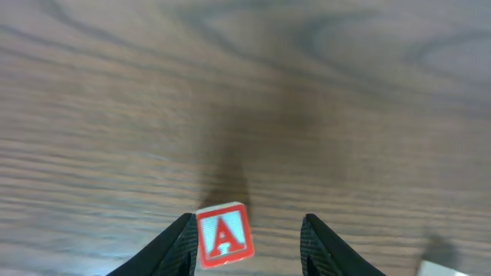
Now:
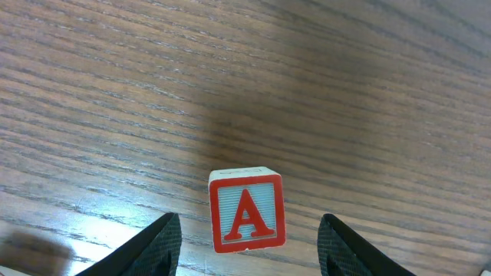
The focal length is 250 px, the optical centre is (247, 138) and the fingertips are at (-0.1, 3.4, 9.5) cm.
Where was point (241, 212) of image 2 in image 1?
[219, 234]
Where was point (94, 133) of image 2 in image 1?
[106, 193]
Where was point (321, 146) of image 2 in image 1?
[277, 179]
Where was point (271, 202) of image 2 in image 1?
[238, 225]
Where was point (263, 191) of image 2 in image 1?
[233, 217]
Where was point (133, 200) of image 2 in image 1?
[139, 241]
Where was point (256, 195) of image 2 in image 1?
[228, 220]
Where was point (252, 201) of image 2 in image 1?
[225, 225]
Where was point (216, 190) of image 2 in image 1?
[201, 221]
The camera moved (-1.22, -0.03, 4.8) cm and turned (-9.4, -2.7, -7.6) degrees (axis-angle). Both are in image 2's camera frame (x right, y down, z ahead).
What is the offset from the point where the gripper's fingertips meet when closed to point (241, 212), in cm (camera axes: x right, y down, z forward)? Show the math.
Same point in image 1: (219, 234)
Lens distortion: small
With the camera's turn undone = (219, 234) rotated by (9.4, 2.7, 7.6) degrees = (223, 186)
Disparity in y = 186 − 212 = -26 px
Pixels from centre = 186 − 138 = 48 px
Depth = (focal length × move down − pixels from centre × move ahead) ÷ disparity = (250 × (-0.03) − 48 × 4.8) ÷ (-26) = (-7.5 − 230.4) ÷ (-26) = -237.9 ÷ (-26) = 9.2 cm
Right of the camera = (x − centre x) × depth ÷ focal length = (241 − 247) × 9.2 ÷ 250 = -0.2 cm
Down from the camera = (y − centre y) × depth ÷ focal length = (212 − 138) × 9.2 ÷ 250 = 2.7 cm
From the fingertips = (right, down, depth) − fingertips = (-0.2, 2.7, 9.2) − (-0.1, 3.4, 9.5) = (-0.1, -0.7, -0.3) cm
Between the fingers? yes
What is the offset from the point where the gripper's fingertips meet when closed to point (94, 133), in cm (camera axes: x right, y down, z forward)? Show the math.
Same point in image 1: (106, 193)
Lens distortion: small
With the camera's turn undone = (106, 193) rotated by (9.4, 2.7, 7.6) degrees = (120, 133)
Disparity in x = 120 − 94 = 26 px
Pixels from centre = 120 − 247 = -127 px
Depth = (focal length × move right − pixels from centre × move ahead) ÷ disparity = (250 × (-1.22) − (-127) × 4.8) ÷ 26 = (-305 − (-609.6)) ÷ 26 = 304.6 ÷ 26 = 11.7 cm
Right of the camera = (x − centre x) × depth ÷ focal length = (94 − 247) × 11.7 ÷ 250 = -7.2 cm
Down from the camera = (y − centre y) × depth ÷ focal length = (133 − 138) × 11.7 ÷ 250 = -0.2 cm
From the fingertips = (right, down, depth) − fingertips = (-7.2, -0.2, 11.7) − (-0.1, 3.4, 9.5) = (-7.1, -3.6, 2.2) cm
Between the fingers? no
